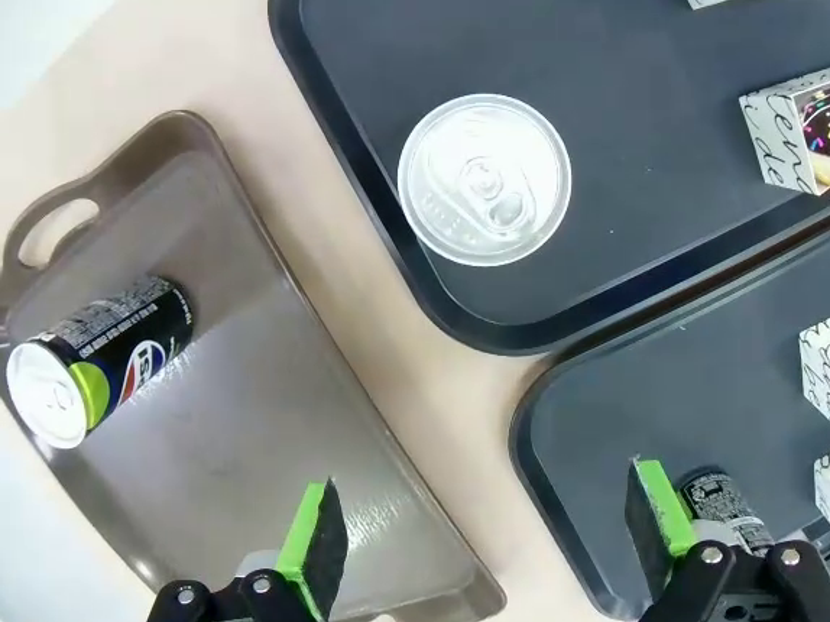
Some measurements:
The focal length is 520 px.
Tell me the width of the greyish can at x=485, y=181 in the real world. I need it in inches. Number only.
2.0
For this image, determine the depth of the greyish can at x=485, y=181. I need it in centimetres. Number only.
14.8
